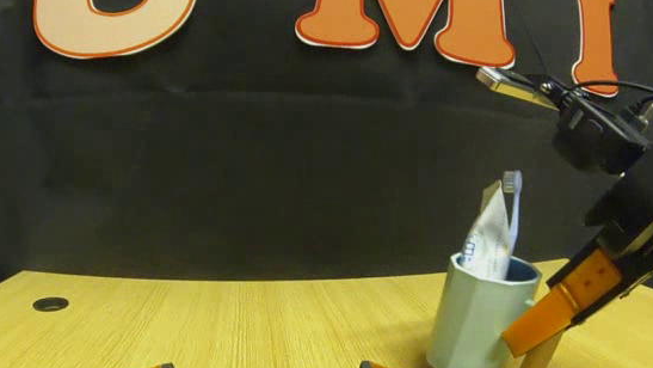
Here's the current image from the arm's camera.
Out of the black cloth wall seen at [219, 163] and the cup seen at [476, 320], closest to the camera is the cup.
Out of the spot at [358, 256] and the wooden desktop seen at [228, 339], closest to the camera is the wooden desktop seen at [228, 339].
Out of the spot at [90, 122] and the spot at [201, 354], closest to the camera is the spot at [201, 354].
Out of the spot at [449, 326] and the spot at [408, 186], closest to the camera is the spot at [449, 326].
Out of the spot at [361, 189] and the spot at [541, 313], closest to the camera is the spot at [541, 313].
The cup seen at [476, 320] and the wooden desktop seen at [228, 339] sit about 28.1cm from each other.
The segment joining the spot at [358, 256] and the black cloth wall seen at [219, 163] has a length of 27.6cm.
